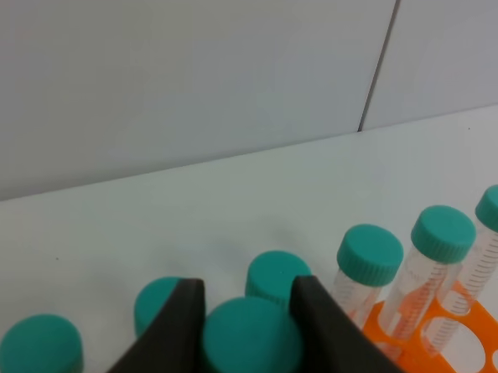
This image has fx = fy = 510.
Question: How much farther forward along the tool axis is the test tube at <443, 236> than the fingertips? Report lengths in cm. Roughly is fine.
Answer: 4 cm

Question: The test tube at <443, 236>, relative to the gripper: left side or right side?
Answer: Right

